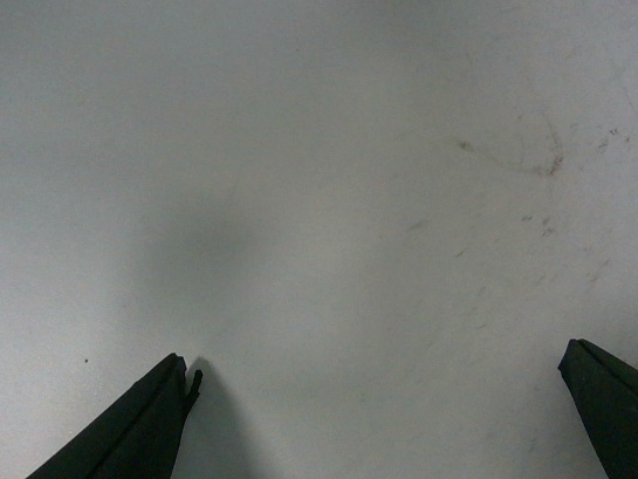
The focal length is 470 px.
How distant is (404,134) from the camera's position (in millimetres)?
118

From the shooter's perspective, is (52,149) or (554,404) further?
(52,149)

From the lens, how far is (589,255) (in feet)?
0.35

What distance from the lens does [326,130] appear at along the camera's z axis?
0.12 m

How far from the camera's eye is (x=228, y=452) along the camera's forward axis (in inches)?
3.81

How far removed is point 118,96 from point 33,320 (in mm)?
61

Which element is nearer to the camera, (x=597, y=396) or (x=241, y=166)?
(x=597, y=396)

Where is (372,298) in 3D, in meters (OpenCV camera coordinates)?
(0.012, 0.013, 0.105)

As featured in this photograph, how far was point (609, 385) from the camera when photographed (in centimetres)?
8.1

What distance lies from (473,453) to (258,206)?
73 mm

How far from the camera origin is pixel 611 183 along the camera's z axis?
0.371 ft

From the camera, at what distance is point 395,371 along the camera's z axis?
101 mm

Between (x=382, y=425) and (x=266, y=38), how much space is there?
10.2cm

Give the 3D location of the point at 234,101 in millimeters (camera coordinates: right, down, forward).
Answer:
(-22, -35, 121)

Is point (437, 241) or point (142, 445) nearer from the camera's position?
point (142, 445)

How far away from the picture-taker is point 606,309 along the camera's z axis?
103 millimetres

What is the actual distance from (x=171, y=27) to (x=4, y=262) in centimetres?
7.6

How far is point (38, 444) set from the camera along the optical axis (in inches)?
3.92

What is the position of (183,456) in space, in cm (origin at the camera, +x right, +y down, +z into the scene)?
(-2.9, 4.6, 9.7)

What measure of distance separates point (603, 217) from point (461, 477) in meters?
0.07

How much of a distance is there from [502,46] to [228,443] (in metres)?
0.12
